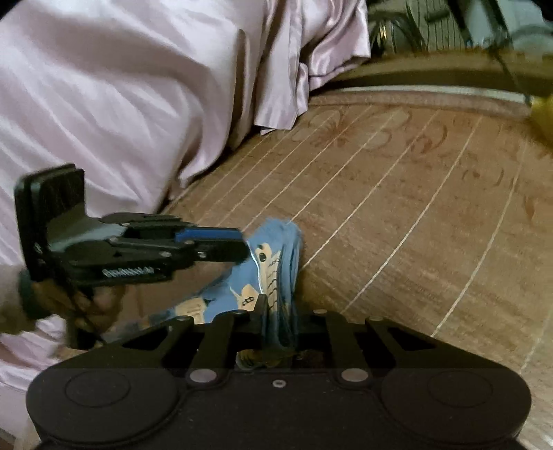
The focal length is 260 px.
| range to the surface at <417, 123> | 24.4 cm |
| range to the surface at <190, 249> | 17.6 cm |
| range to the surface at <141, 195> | 48.4 cm |
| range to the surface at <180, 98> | 39.1 cm |
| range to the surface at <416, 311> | 13.9 cm |
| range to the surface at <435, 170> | 19.3 cm |
